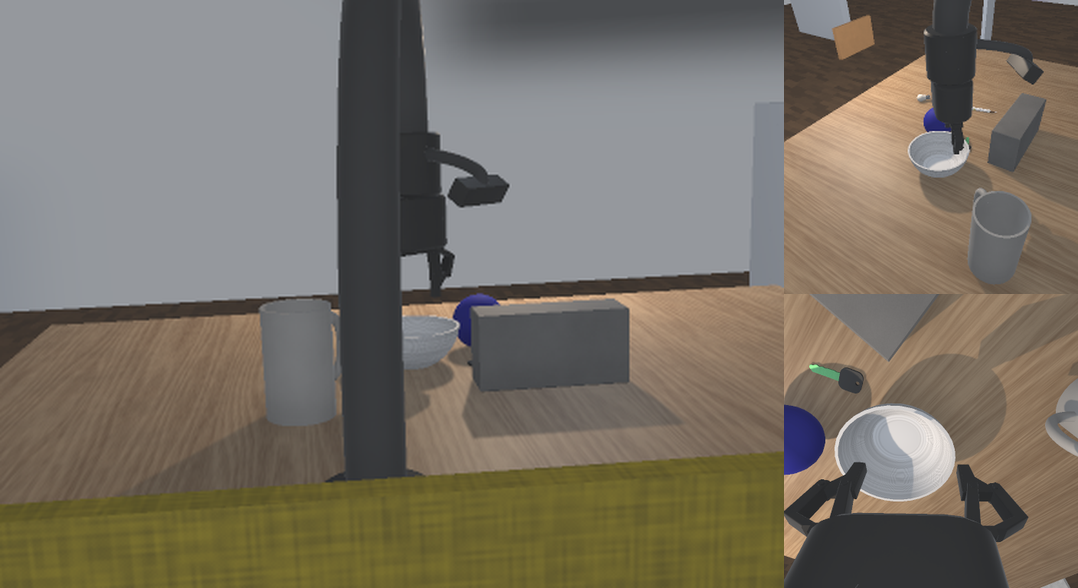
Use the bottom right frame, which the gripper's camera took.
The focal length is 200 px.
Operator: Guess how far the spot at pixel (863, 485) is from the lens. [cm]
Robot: About 21.2 cm
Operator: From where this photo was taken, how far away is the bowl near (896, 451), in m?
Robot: About 0.235 m
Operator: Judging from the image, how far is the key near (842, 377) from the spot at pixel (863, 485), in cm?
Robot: About 11.4 cm
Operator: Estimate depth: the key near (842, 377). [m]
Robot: About 0.187 m
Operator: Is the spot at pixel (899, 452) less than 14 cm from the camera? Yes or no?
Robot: No
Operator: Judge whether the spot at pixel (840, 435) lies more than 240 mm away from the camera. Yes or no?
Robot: No
